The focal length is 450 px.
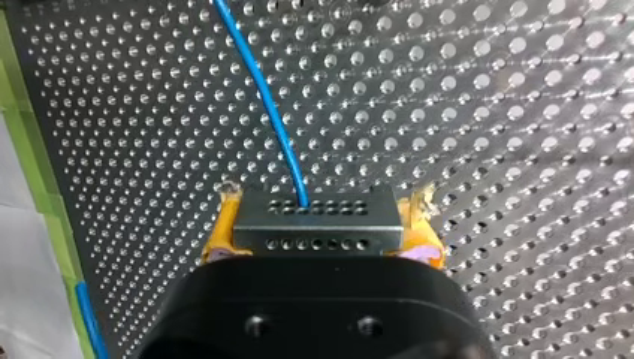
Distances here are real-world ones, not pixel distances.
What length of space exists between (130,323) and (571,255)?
17.97 inches

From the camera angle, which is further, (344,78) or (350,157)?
(350,157)

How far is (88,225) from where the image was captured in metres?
0.49

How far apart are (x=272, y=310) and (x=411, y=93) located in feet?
0.81

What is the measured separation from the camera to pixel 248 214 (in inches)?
4.72

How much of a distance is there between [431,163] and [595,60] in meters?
0.11

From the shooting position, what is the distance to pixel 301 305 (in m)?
0.08

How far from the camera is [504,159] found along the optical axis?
28.9 centimetres

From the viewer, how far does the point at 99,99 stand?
420 millimetres

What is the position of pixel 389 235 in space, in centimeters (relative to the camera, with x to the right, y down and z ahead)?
(1.8, 1.3, 11.2)

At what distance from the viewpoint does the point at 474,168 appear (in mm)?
299

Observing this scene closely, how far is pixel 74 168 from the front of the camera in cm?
46.3

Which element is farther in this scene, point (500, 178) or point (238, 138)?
point (238, 138)

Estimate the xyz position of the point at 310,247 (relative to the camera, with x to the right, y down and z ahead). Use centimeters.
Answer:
(-0.1, 1.6, 11.4)

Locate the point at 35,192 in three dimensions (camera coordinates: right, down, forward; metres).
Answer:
(-0.317, 0.009, 0.508)

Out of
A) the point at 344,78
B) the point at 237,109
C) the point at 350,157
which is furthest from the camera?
the point at 237,109

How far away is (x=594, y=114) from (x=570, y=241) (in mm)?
83

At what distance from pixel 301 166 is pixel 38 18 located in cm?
28.6

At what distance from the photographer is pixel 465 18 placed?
271mm

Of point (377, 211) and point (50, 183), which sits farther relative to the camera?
point (50, 183)

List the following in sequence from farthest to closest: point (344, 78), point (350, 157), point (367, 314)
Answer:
1. point (350, 157)
2. point (344, 78)
3. point (367, 314)

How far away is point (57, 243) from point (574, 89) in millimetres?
539

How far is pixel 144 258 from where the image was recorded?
46.8 cm
